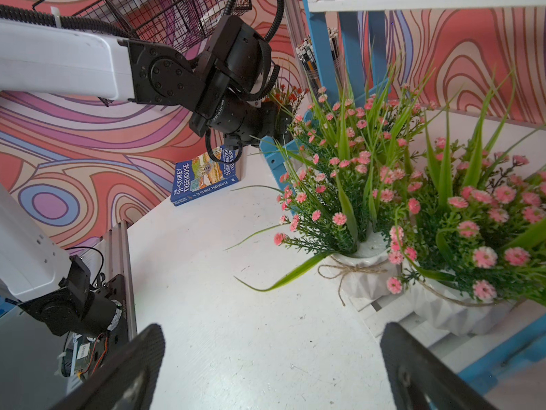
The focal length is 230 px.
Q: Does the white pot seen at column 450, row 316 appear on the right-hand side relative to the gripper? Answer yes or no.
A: Yes
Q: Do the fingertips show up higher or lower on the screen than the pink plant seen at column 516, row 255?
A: The fingertips are lower in the picture.
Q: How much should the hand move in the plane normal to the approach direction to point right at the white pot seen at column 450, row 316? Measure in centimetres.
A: The gripper should go 16.0 cm right and 9.1 cm down.
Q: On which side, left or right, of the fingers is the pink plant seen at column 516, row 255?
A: Going by the photo, right.
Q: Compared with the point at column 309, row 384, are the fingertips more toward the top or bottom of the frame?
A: The fingertips are closer to the top edge than the point at column 309, row 384.
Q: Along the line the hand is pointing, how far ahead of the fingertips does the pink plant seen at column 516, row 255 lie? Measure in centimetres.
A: About 4.5 cm.
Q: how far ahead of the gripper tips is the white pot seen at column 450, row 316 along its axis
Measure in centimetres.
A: Roughly 8.3 cm.
